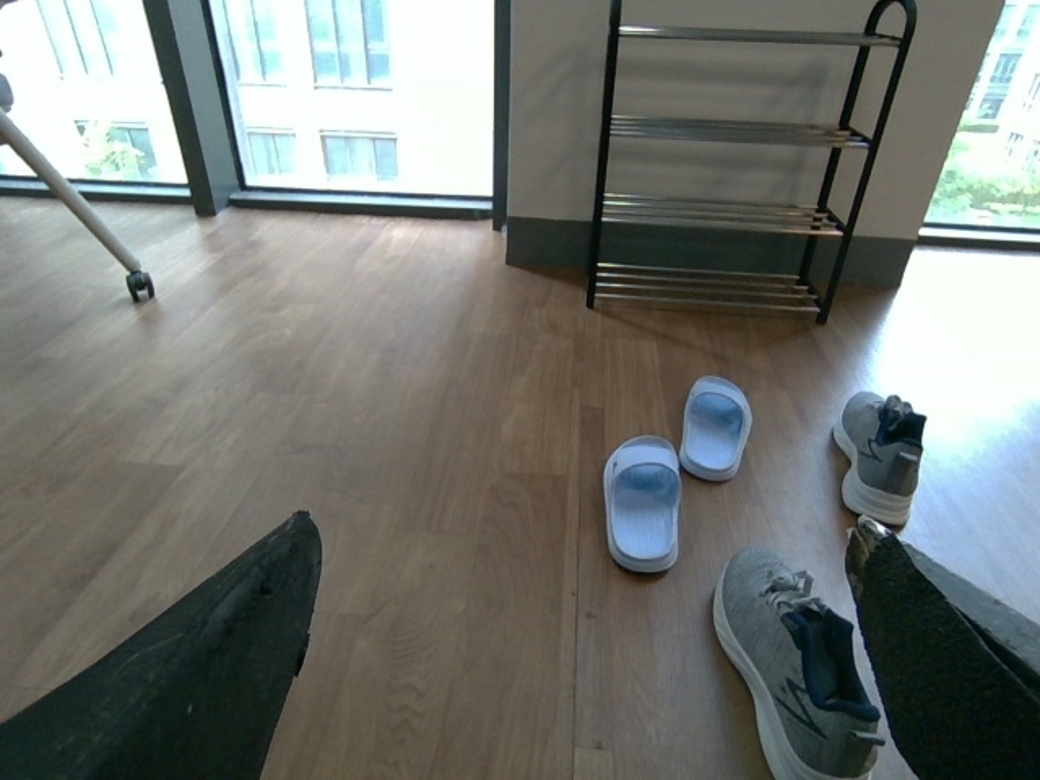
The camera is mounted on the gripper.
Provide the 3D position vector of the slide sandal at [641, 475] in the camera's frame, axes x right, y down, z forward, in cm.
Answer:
(14.8, 9.2, 79.6)
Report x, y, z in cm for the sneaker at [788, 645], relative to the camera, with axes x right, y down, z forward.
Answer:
(24.0, 21.9, 57.5)
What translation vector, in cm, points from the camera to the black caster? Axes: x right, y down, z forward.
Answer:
(-80.8, -25.3, 136.6)
